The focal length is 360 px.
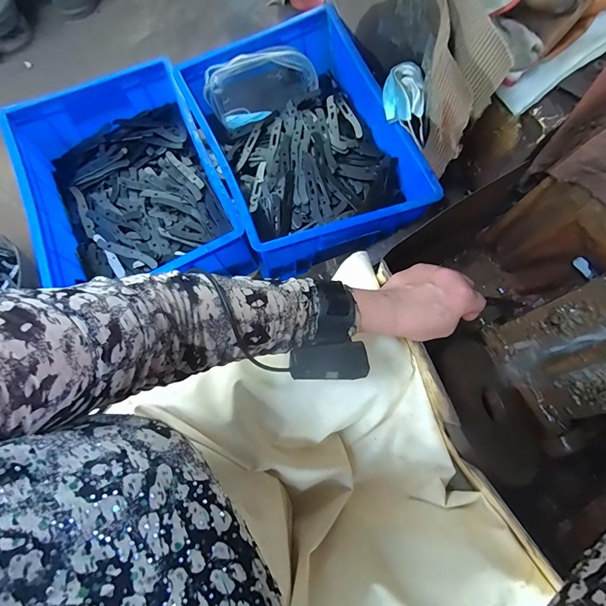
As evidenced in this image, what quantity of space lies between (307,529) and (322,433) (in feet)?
0.356

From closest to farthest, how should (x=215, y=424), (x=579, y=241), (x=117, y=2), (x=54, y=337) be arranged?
(x=54, y=337) < (x=215, y=424) < (x=579, y=241) < (x=117, y=2)

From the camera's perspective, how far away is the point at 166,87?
697 mm

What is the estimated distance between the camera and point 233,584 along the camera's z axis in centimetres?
19.7

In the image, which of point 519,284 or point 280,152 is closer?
point 519,284

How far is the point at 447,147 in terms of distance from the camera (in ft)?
1.604

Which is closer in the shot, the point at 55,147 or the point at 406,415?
the point at 406,415

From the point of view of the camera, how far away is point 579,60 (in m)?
0.406

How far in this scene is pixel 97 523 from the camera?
0.175 m

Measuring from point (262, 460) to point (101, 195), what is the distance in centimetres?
55.3

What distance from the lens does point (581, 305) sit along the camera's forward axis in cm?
42.9

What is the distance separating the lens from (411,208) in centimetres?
54.4

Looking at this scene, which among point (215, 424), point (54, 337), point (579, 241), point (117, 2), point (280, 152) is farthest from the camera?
point (117, 2)

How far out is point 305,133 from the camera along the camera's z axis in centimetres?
66.3

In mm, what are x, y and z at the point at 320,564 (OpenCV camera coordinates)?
(20, 289, 392)

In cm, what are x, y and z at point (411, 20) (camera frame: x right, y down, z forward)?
(14.8, -38.3, 49.4)

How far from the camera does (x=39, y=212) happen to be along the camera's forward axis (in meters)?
0.601

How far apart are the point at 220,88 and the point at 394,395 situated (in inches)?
24.03

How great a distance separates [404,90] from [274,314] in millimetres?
453

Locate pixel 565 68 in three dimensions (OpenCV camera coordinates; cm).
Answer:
(29.9, -26.5, 40.8)

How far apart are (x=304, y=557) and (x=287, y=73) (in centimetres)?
77.1

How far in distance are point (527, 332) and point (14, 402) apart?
0.554 meters

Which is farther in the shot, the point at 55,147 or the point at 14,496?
the point at 55,147
